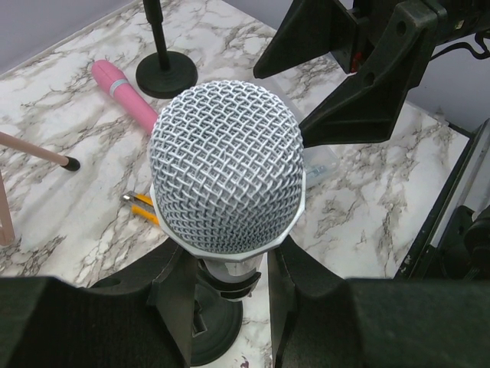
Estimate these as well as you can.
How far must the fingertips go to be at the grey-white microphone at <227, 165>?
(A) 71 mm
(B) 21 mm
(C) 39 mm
(A) 71 mm
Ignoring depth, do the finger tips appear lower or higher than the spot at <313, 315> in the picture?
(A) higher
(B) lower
(A) higher
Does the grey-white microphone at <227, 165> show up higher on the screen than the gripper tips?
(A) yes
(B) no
(A) yes
